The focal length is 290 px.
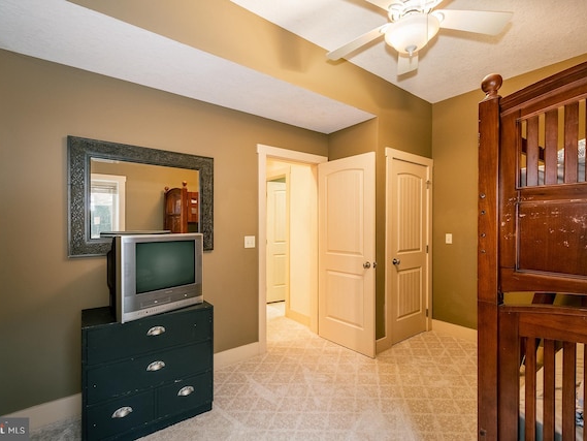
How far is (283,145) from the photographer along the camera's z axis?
300 centimetres

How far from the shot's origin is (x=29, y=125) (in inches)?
70.1

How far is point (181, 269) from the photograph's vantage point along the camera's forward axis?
2.02 m

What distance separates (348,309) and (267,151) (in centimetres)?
184

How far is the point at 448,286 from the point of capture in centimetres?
338

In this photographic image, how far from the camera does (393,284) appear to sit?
3.05 m

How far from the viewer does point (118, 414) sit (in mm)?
1669

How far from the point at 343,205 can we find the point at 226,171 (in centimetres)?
126

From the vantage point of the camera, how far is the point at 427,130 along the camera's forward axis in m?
3.45

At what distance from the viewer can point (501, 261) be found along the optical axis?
105 cm

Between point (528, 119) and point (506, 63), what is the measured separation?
88.6 inches

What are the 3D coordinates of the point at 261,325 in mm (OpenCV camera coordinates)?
(-324, 1055, 2865)

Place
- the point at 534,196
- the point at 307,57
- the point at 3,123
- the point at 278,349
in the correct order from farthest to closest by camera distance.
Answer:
the point at 278,349 > the point at 307,57 > the point at 3,123 > the point at 534,196

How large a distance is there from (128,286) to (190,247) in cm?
49

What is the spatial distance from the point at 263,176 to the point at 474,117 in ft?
7.83

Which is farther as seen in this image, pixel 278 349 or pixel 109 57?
pixel 278 349

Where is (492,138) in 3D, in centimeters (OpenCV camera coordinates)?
(73, -30, 107)

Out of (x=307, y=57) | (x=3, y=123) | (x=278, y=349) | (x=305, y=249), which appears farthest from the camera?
(x=305, y=249)

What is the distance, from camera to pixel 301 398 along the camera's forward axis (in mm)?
2156

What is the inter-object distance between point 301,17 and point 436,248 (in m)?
2.83

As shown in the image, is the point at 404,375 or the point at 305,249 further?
the point at 305,249

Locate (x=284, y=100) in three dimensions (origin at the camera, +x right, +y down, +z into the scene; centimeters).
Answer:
(-8, -103, 246)

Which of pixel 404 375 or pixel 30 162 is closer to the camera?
pixel 30 162
